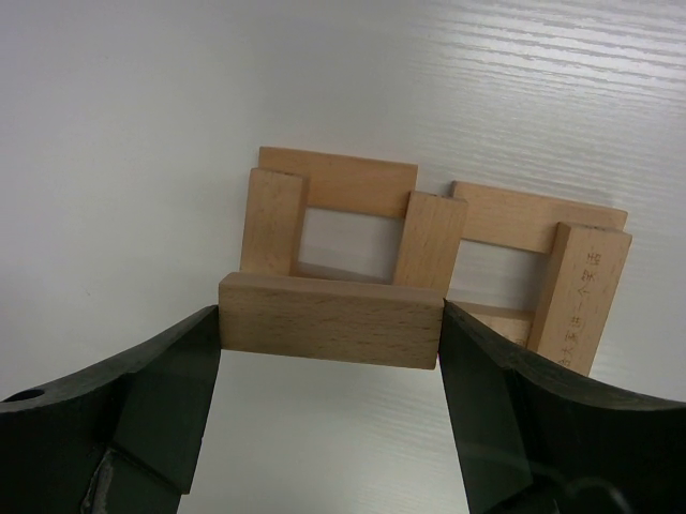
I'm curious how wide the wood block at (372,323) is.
0.026 metres
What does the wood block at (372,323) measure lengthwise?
0.073 metres
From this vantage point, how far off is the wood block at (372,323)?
0.140 metres
